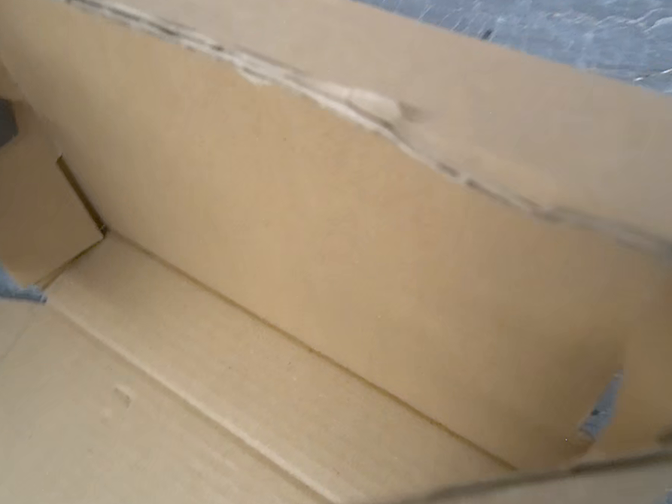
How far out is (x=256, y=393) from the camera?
243 mm

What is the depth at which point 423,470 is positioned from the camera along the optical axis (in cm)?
20.9

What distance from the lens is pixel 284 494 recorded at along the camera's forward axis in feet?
0.715

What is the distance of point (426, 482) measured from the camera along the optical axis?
0.206 meters

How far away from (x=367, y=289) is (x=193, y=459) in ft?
0.396

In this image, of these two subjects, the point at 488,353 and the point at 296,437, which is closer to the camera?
the point at 488,353

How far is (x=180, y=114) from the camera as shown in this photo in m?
0.183

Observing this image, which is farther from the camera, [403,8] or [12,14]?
[403,8]

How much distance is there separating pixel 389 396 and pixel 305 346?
4.9 centimetres

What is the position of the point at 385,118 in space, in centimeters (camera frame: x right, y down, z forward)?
(1.0, -2.3, 9.6)

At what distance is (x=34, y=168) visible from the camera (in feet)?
0.893

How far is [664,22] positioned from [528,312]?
251mm

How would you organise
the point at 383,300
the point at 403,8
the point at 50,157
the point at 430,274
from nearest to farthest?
the point at 430,274
the point at 383,300
the point at 50,157
the point at 403,8

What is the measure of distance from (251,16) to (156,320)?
0.191 meters

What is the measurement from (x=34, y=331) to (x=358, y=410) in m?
0.185

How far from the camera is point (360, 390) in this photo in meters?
0.232

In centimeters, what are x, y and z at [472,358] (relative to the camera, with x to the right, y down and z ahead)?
(4.8, 3.5, 16.9)

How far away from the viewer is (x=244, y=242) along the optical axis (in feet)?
0.712

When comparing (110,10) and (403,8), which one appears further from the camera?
(403,8)

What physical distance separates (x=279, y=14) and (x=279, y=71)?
0.070ft

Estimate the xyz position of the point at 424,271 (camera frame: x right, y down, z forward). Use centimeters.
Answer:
(2.8, 0.6, 15.5)

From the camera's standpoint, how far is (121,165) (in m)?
0.240

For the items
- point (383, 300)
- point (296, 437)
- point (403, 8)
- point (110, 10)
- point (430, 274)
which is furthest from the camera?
point (403, 8)
